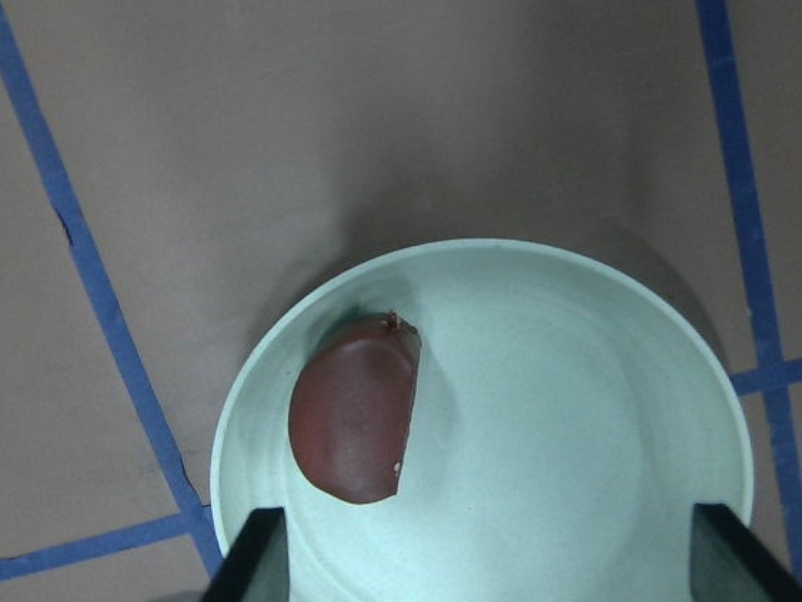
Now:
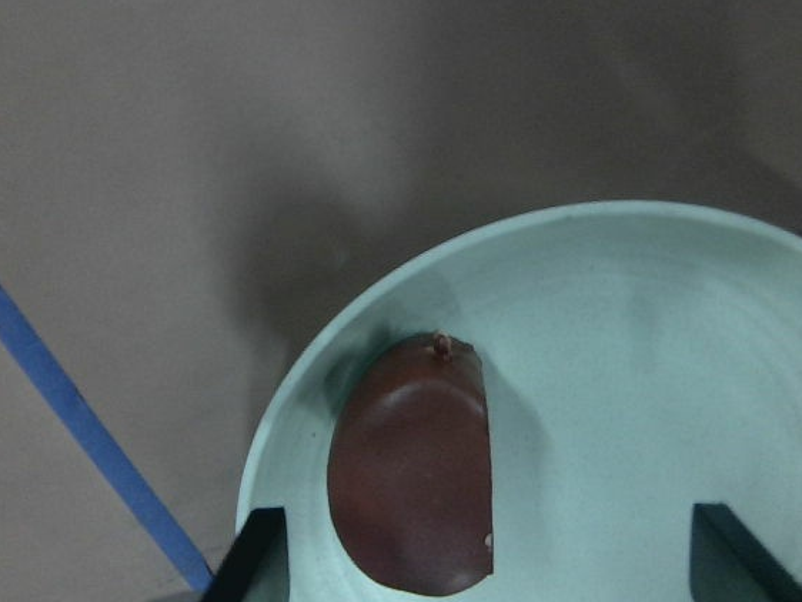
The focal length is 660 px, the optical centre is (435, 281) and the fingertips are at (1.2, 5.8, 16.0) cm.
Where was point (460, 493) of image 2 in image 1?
[383, 427]
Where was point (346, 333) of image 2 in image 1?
[324, 300]
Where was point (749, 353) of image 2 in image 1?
[620, 377]
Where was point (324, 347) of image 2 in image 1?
[306, 308]
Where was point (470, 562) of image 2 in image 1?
[381, 481]
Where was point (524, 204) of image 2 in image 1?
[472, 232]
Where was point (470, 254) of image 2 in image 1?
[423, 261]
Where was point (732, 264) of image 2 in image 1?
[614, 308]
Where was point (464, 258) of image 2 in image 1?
[419, 263]
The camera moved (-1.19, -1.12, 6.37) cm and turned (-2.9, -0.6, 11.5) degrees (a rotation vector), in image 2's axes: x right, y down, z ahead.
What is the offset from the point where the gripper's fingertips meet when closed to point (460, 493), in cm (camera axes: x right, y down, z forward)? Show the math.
Same point in image 1: (383, 427)
Lens distortion: small
Corrected for the turn = (383, 427) rotated by (2.9, 0.6, -11.5) degrees = (417, 399)
Shift in y = 399 - 493 = -94 px
Pixels from centre = 399 - 281 = 118 px
Depth = (focal length * move down - pixels from centre * move ahead) / shift = (660 * (-1.12) - 118 * 6.37) / (-94) = (-739.2 - 751.66) / (-94) = -1490.86 / (-94) = 15.9 cm
Right of the camera = (x - centre x) * depth / focal length = (460 - 435) * 15.9 / 660 = 0.6 cm
Down from the camera = (y - centre y) * depth / focal length = (493 - 281) * 15.9 / 660 = 5.1 cm
From the fingertips = (right, down, depth) - fingertips = (0.6, 5.1, 15.9) - (1.2, 5.8, 16.0) = (-0.6, -0.7, -0.1) cm
Between the fingers? yes
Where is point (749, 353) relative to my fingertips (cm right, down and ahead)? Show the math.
Same point in image 1: (620, 377)
Lens distortion: small
Corrected for the turn = (620, 377) rotated by (2.9, 0.6, -11.5) degrees = (639, 304)
Shift in x = 639 - 749 = -110 px
Pixels from centre = 639 - 435 = 204 px
Depth = (focal length * move right - pixels from centre * move ahead) / shift = (660 * (-1.19) - 204 * 6.37) / (-110) = (-785.4 - 1299.48) / (-110) = -2084.88 / (-110) = 19.0 cm
Right of the camera = (x - centre x) * depth / focal length = (749 - 435) * 19.0 / 660 = 9.0 cm
Down from the camera = (y - centre y) * depth / focal length = (353 - 281) * 19.0 / 660 = 2.1 cm
From the fingertips = (right, down, depth) - fingertips = (9.0, 2.1, 19.0) - (1.2, 5.8, 16.0) = (7.8, -3.7, 3.0) cm
Between the fingers? no
